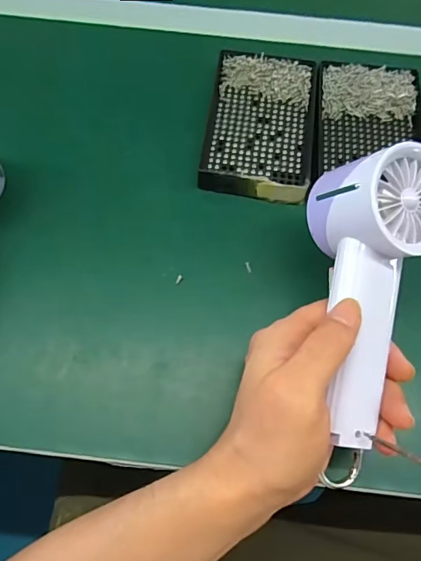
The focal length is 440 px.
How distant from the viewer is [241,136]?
37.0 centimetres

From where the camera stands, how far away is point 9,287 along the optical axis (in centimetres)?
32.0

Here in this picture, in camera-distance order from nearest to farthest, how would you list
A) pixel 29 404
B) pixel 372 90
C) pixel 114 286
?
pixel 29 404 → pixel 114 286 → pixel 372 90

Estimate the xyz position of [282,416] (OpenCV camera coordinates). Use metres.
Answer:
(0.034, 0.064, 0.206)

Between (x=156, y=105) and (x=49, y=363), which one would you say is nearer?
(x=49, y=363)

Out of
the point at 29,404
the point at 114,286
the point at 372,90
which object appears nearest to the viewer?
the point at 29,404

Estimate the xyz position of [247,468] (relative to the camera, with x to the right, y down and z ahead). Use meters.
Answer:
(0.018, 0.095, 0.221)

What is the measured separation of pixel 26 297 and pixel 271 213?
196mm

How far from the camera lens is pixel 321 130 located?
37.0 cm

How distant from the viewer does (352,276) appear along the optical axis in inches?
9.92

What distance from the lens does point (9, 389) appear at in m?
0.299

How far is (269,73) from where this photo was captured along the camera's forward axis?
1.280 ft

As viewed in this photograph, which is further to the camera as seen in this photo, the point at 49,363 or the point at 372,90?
the point at 372,90

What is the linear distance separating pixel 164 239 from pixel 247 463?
0.183 m

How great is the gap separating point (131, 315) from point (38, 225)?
10.5 cm

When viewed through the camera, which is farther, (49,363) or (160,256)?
(160,256)

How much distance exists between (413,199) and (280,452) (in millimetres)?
156

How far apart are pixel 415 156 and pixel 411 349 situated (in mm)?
148

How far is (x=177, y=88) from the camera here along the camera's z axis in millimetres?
404

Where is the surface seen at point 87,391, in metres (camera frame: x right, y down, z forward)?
(-0.083, 0.075, 0.298)

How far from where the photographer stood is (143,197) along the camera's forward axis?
0.362 metres

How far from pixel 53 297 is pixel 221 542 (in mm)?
196

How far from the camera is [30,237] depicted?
0.337 m
